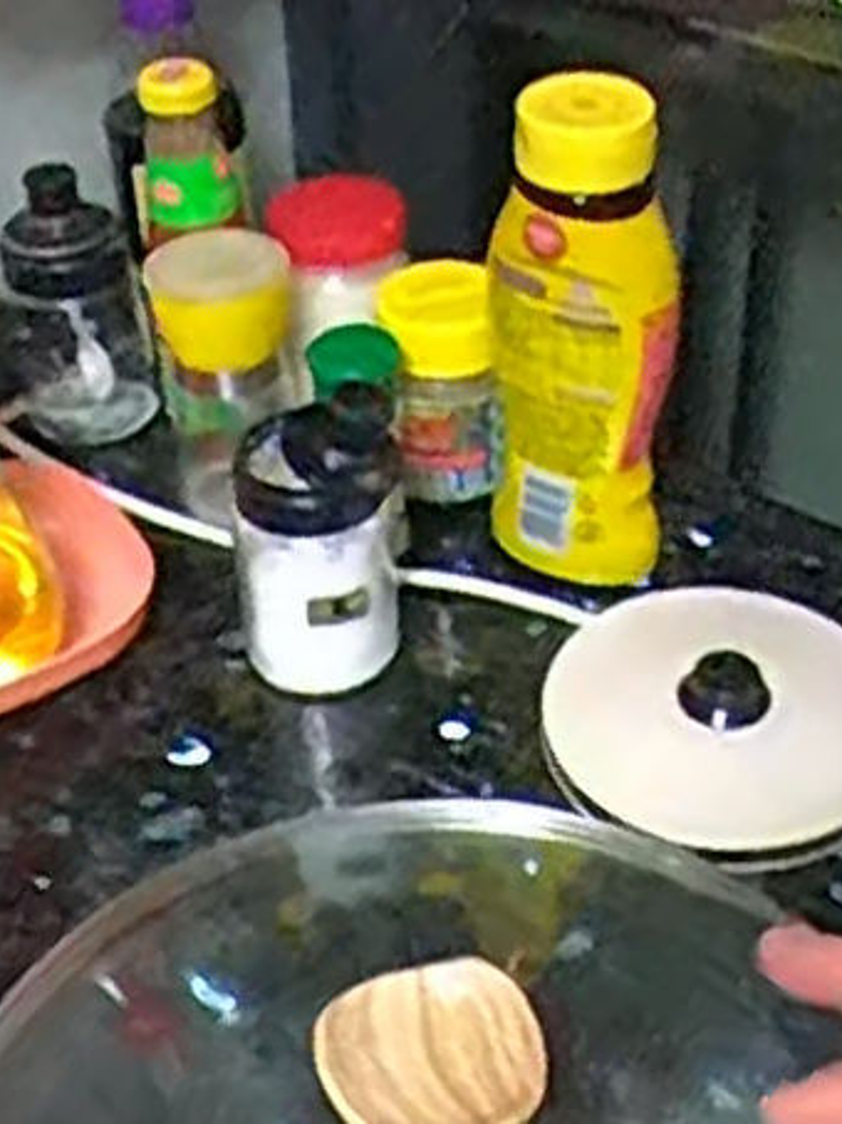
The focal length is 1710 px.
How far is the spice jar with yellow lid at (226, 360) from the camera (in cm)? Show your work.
Opposite edges: (177, 236), (230, 527)
Real size ≈ 13.2 cm
Apparent size = √((230 - 177)² + (527 - 236)²) = 296 px
Distance = focal length · real size / apparent size = 1710 · 13.2 / 296 = 76.3 cm
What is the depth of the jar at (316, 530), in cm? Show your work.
Opposite edges: (316, 401), (324, 698)
Real size ≈ 11.8 cm
Apparent size = √((324 - 316)² + (698 - 401)²) = 297 px
Distance = focal length · real size / apparent size = 1710 · 11.8 / 297 = 67.9 cm
